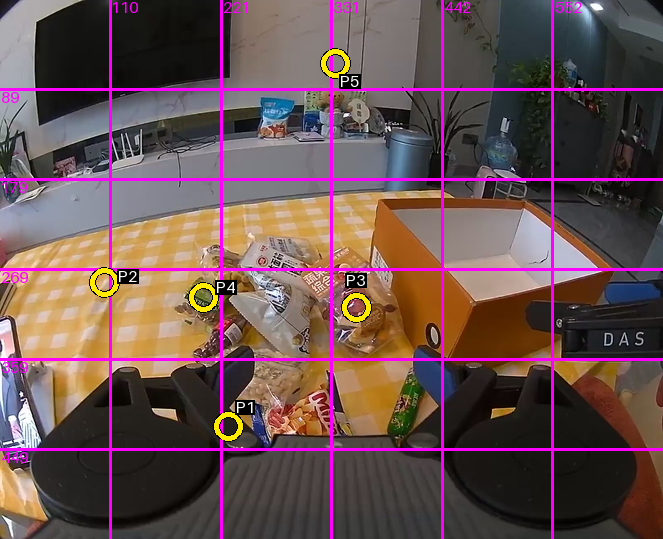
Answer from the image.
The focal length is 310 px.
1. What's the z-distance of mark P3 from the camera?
31.3 cm
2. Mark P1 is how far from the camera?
6.7 cm
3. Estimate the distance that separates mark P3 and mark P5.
177.5 cm
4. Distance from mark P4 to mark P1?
30.8 cm
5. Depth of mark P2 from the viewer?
39.5 cm
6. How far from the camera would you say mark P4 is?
34.7 cm
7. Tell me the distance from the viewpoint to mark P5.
152.6 cm
